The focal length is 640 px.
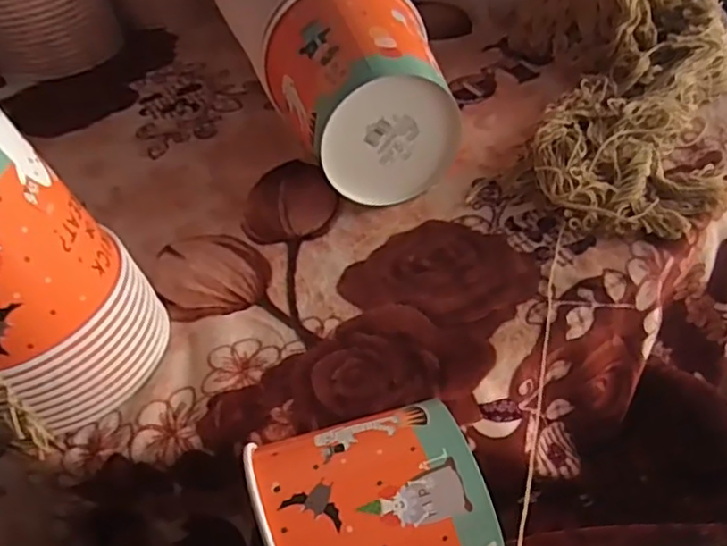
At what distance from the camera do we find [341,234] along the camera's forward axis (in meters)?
0.621

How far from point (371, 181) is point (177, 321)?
21.2 cm

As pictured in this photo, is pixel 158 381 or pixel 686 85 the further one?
pixel 686 85

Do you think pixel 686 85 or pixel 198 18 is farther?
pixel 198 18

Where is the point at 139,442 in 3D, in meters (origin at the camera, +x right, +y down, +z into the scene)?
(-0.161, 0.128, 0.491)

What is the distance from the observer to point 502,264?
0.552m

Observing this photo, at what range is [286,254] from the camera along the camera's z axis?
61.6cm

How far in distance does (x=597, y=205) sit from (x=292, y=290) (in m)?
0.280

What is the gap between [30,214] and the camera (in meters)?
0.456

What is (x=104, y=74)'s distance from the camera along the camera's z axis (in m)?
0.949

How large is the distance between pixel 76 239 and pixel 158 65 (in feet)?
1.735

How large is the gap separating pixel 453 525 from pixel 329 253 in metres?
0.298

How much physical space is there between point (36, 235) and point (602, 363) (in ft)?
1.404

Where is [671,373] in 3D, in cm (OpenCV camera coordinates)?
(28.6, 9.2, 54.7)

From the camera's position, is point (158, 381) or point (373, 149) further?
point (373, 149)

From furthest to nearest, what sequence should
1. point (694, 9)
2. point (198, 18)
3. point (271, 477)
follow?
point (198, 18) > point (694, 9) > point (271, 477)

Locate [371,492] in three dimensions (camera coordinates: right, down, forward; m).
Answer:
(0.005, 0.136, 0.381)

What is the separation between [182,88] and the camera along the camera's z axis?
0.891 m

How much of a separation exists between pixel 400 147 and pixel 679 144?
10.90 inches

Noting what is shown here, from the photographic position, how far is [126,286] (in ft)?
1.750

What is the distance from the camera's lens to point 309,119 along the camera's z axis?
0.590 meters

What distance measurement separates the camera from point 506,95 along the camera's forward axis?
746 millimetres

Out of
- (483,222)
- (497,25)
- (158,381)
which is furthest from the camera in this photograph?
(497,25)
